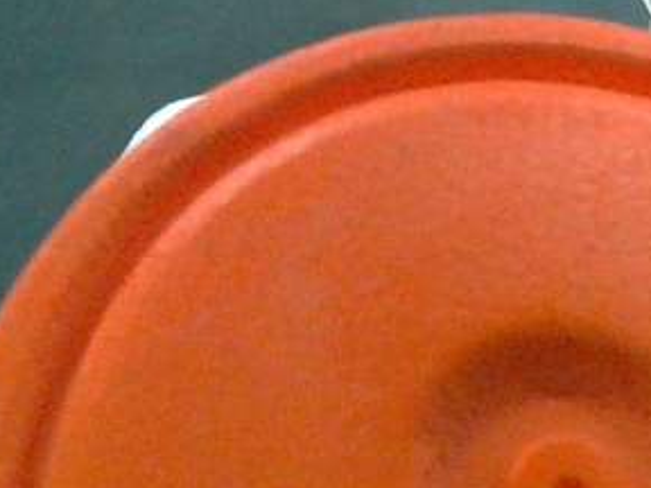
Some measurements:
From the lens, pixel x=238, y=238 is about 7.8cm away.
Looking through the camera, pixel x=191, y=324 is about 7.6cm away.
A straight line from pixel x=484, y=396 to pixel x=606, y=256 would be 1.5cm long.
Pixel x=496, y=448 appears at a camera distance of 7.5cm.
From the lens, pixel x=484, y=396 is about 7.5cm away.
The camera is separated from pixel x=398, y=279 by 7.6cm.
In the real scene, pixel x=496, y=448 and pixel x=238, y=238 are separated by 2.7cm, point to point.
